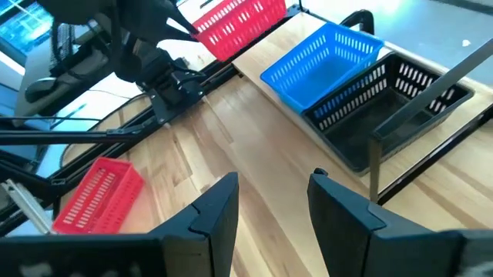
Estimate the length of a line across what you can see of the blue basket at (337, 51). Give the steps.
Actual size ≈ 15.6 cm
Edges: (279, 96), (362, 33)
Size in the image = √((362 − 279)² + (96 − 33)²) = 104 px
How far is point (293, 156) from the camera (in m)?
0.415
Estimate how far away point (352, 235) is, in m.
0.069
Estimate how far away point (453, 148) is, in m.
0.332
